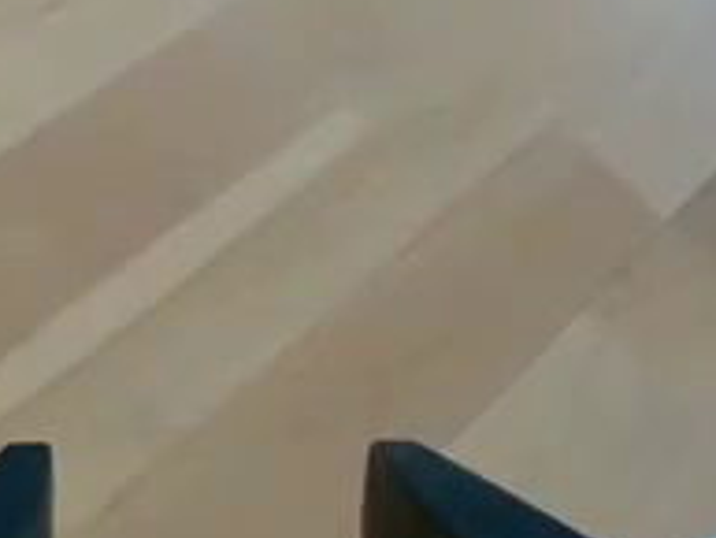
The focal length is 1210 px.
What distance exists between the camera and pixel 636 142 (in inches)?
16.35

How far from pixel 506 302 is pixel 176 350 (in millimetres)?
102

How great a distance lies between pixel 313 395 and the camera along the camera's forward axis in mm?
325

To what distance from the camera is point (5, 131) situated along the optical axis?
12.91 inches

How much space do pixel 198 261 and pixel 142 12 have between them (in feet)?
0.287

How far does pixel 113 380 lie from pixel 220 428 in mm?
31

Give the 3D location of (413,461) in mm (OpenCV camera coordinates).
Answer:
(4, 16, 104)

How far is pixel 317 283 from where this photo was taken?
1.125 feet

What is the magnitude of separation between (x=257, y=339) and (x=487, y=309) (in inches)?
2.83

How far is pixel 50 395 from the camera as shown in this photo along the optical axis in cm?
29.6

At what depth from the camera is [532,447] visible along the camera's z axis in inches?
13.54

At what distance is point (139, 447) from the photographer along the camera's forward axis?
0.299 meters

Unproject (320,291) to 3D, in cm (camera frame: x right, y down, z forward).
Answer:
(-1.2, 0.6, 34.2)

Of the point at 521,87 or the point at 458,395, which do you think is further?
the point at 521,87

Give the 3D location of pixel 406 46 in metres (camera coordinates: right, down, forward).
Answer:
(0.013, -0.072, 0.399)

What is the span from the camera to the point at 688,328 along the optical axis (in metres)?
0.385

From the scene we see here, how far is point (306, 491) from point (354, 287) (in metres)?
0.064

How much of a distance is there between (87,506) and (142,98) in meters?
0.127

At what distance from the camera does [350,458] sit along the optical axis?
0.321m
